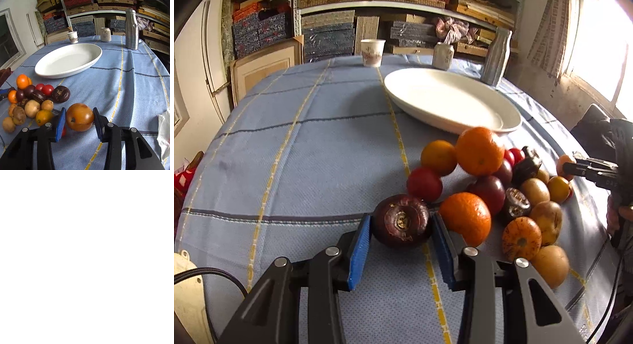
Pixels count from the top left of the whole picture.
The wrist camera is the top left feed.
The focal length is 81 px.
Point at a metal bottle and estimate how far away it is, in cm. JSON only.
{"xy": [131, 29], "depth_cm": 22.9}
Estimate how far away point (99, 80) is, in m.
0.20
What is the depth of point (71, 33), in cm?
44.7
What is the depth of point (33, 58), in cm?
49.6
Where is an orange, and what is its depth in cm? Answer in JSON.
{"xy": [22, 81], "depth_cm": 18.9}
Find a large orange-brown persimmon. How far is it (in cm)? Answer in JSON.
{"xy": [80, 117], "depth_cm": 9.9}
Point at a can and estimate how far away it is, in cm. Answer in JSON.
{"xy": [105, 34], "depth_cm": 36.8}
